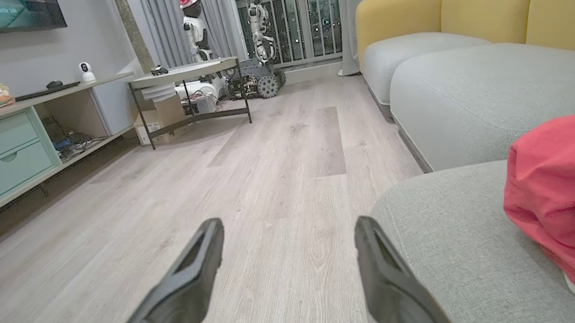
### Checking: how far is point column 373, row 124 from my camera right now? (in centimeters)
187.0cm

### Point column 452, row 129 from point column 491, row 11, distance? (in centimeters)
126.3cm

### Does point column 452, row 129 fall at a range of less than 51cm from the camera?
no

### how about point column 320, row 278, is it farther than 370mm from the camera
yes

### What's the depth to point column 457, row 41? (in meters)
1.734m

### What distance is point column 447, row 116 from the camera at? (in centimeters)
89.3cm

